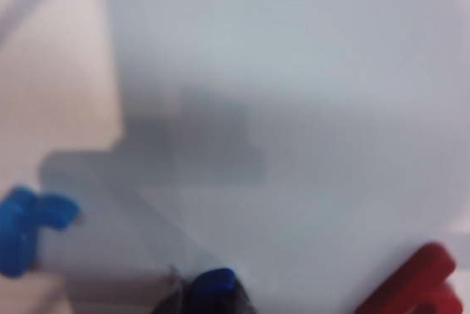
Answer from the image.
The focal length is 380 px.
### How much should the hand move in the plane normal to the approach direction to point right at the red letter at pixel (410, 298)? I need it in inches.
2.0 to the right, 0.1 down

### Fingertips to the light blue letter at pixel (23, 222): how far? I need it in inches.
1.8

